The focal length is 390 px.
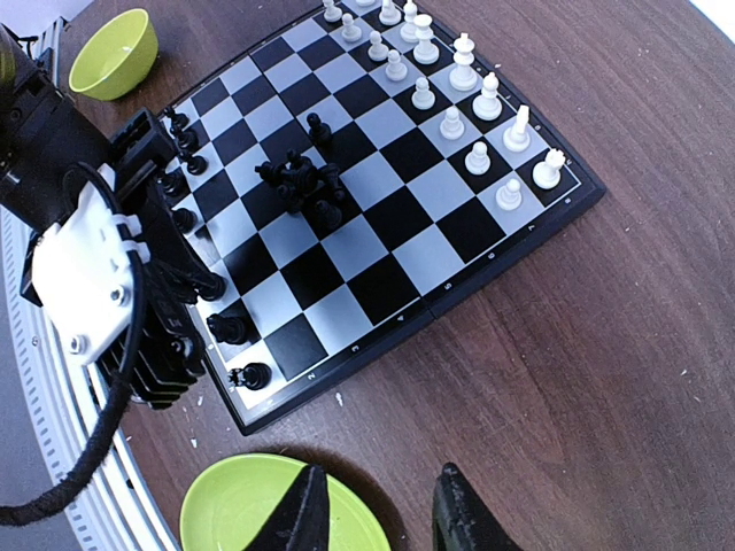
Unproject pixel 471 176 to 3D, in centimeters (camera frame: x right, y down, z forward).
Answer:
(6.1, -6.1, 23.5)

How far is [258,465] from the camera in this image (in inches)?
8.59

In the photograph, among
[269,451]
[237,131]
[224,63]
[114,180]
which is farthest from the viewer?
[224,63]

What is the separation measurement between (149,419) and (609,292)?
1.120 ft

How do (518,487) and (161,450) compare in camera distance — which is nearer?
(518,487)

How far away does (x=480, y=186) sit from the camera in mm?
233

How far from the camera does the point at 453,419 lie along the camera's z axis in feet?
0.727

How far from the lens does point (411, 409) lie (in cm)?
22.7

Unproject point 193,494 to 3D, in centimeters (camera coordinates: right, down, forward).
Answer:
(-12.3, 15.1, 21.7)

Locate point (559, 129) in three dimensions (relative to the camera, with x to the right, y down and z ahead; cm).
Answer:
(13.6, -10.5, 25.0)

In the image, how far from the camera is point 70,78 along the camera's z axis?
295 mm

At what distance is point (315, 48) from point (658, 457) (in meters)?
0.397

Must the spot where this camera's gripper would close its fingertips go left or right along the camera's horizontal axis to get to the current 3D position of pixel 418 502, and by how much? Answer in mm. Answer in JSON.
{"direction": "right", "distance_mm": 26}

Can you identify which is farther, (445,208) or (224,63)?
(224,63)

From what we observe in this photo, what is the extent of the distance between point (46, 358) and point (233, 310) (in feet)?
0.778

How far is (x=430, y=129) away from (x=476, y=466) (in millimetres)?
218

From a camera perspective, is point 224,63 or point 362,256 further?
point 224,63

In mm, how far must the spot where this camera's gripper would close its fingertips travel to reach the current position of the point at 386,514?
157

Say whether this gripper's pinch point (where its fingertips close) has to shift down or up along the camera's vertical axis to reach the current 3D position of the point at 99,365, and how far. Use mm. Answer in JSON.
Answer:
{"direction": "up", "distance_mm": 24}

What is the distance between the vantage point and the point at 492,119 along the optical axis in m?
0.240

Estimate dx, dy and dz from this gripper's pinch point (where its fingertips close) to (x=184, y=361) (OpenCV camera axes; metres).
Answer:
(-0.063, -0.026, 0.022)

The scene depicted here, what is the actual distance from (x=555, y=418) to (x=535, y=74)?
9.92 inches

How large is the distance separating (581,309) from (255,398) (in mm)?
212

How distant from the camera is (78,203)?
0.124 m

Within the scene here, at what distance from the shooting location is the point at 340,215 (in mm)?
239

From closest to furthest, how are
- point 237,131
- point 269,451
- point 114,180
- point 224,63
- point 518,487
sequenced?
1. point 114,180
2. point 518,487
3. point 269,451
4. point 237,131
5. point 224,63

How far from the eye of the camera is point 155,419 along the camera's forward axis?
25.2 cm
